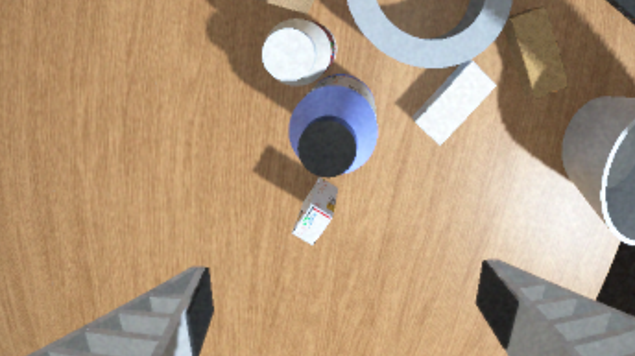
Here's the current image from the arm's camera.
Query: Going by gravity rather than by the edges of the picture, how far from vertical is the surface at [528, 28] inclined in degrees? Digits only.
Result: 90
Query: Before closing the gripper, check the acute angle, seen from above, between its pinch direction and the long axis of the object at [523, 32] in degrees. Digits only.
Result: 68
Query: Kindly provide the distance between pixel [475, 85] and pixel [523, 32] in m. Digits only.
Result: 0.054
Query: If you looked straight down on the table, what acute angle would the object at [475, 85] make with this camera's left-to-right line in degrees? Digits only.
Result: 49
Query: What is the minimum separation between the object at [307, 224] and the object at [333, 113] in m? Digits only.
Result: 0.033
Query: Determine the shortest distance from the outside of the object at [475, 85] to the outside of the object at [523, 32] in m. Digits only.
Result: 0.025
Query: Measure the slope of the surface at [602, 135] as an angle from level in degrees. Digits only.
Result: 85
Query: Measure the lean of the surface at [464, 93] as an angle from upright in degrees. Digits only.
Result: 90
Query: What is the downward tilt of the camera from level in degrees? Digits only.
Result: 70
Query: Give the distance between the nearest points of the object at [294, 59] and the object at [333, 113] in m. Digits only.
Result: 0.004
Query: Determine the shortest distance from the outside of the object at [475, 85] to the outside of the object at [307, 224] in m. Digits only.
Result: 0.083
